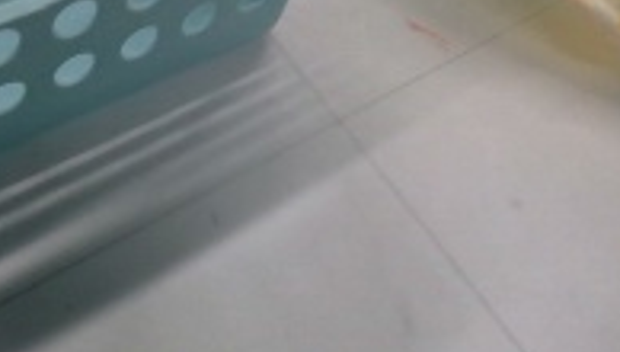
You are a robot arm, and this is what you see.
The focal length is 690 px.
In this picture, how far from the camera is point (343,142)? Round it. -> 17 centimeters
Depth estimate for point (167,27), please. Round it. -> 14 centimeters
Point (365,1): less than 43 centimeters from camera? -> yes
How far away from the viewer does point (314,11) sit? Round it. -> 19 centimeters
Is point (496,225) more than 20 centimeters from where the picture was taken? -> no
